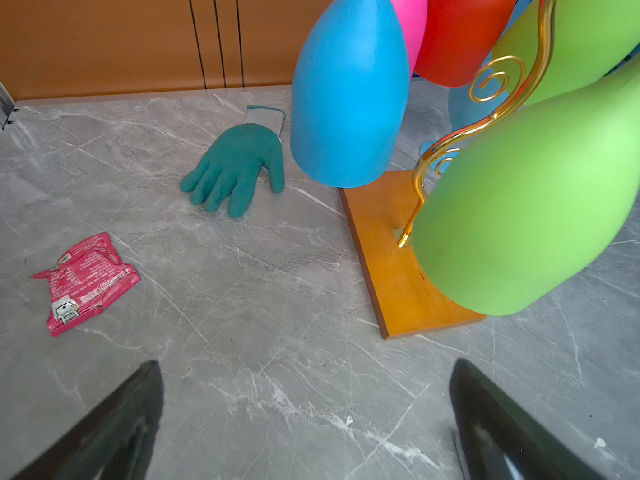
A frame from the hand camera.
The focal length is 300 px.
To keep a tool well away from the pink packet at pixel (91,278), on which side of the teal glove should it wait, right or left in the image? Right
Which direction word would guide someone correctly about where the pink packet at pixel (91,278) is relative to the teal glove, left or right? Left
